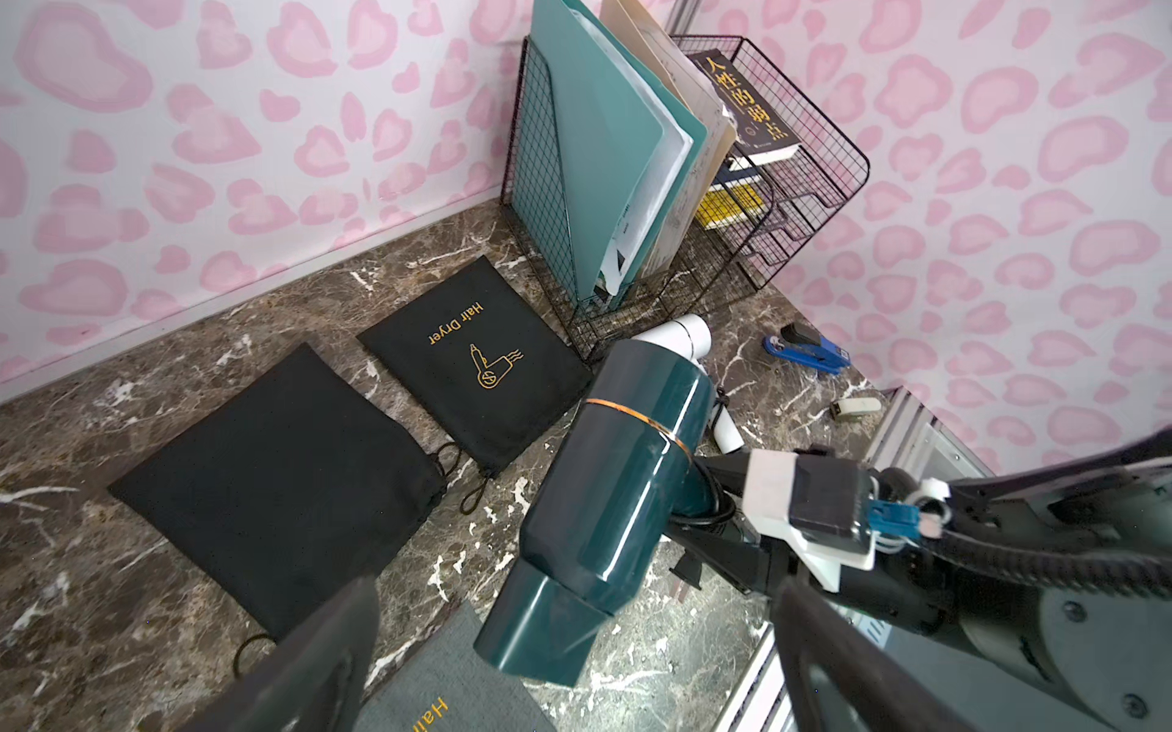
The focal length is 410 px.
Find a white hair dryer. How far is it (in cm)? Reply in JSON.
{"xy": [685, 329], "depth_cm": 60.0}
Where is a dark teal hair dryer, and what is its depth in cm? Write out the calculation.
Location: (621, 482)
Opposite edges: (547, 473), (662, 532)
Apparent size = √((662 − 547)² + (532 − 473)²) = 129 px
Physical size ≈ 6.2 cm
Depth = focal length × physical size / apparent size = 410 × 6.2 / 129 = 19.7 cm
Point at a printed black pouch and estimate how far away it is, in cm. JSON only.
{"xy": [483, 366], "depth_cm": 55.5}
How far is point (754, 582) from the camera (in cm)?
23.3
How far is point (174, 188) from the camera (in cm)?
40.8
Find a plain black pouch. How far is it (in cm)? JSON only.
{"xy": [272, 482], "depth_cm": 42.2}
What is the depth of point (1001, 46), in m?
0.52
